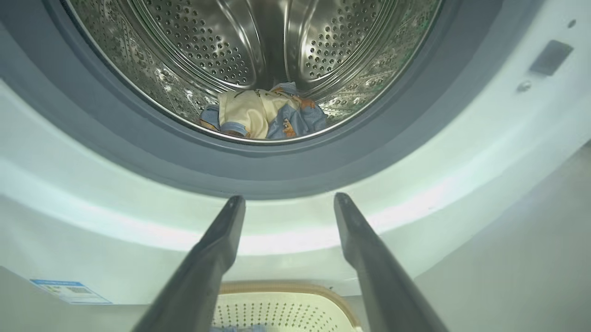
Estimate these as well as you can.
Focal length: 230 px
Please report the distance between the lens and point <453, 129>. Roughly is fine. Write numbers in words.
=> Eighteen centimetres
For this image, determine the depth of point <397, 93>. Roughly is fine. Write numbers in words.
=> Twenty centimetres
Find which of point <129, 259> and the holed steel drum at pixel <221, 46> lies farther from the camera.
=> The holed steel drum at pixel <221, 46>
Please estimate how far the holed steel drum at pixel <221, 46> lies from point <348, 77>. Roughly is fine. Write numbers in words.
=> Twenty-five centimetres
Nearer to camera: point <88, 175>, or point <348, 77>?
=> Point <88, 175>
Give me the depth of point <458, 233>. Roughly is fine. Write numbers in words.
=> Twenty-eight centimetres
